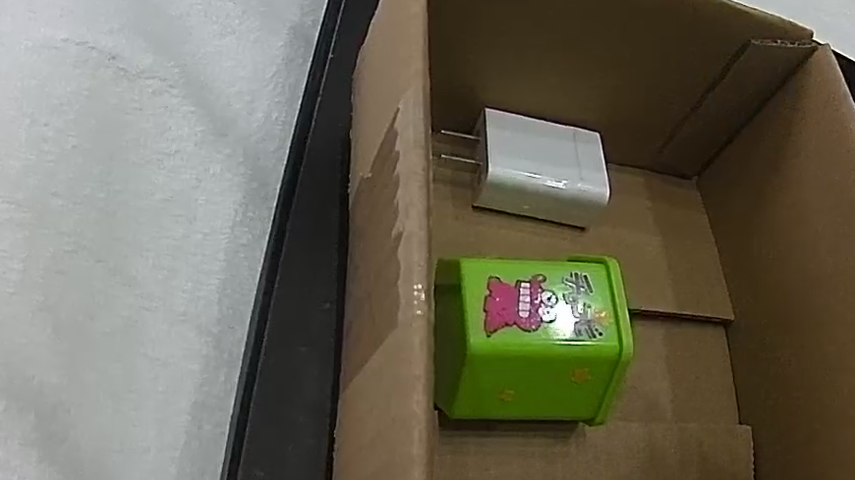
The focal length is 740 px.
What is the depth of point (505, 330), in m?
0.175
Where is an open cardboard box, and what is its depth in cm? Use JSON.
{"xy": [830, 287], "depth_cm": 18.2}
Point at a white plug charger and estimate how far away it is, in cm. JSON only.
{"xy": [541, 169], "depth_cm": 22.3}
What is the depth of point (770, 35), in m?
0.186
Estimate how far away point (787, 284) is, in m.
0.203
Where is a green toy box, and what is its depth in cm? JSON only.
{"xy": [531, 341], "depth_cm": 17.5}
